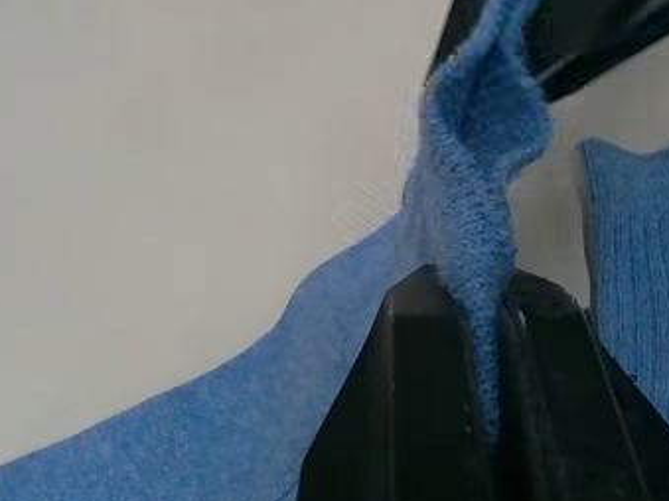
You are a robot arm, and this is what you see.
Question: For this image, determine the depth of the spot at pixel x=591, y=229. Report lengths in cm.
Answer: about 16.7 centimeters

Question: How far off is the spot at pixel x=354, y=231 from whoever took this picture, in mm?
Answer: about 184 millimeters

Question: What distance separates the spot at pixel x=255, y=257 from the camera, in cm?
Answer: about 18.6 centimeters

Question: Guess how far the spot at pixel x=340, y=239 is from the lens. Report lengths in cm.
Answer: about 18.3 centimeters

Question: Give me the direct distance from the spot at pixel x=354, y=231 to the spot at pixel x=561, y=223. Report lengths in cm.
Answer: about 4.8 centimeters

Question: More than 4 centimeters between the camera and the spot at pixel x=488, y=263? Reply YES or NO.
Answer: YES

